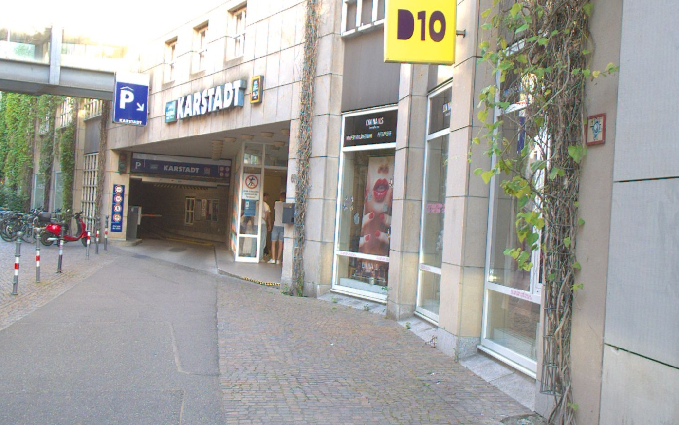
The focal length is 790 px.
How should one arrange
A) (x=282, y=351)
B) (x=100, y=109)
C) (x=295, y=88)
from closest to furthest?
(x=282, y=351) → (x=295, y=88) → (x=100, y=109)

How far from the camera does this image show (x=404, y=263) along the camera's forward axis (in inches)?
463

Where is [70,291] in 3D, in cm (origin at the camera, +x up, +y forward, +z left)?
(-138, 1433, 495)

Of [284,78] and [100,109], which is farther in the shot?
[100,109]

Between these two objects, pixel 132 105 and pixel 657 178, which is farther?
pixel 132 105

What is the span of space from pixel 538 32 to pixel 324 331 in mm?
5493

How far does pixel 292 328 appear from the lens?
10407mm

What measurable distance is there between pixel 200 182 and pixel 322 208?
15043 millimetres

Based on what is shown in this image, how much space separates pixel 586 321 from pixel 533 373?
1.72m

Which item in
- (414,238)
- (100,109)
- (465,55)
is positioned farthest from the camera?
(100,109)

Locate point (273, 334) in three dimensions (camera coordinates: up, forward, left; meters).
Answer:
(-1.45, 9.81, 0.82)

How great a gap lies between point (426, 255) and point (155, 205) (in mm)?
29525

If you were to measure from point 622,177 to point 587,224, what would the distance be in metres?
0.65

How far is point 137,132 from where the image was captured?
25121 millimetres

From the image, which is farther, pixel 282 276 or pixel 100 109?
pixel 100 109

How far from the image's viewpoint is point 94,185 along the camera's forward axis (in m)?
31.0

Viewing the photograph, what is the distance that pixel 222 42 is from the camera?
19199 millimetres

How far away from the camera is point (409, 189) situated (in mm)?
11756

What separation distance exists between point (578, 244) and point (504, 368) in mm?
2445

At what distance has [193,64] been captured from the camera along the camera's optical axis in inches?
828

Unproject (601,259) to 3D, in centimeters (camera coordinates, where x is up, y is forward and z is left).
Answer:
(-32, 561, -185)

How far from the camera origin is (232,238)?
26.0 m

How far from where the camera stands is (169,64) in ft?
75.9
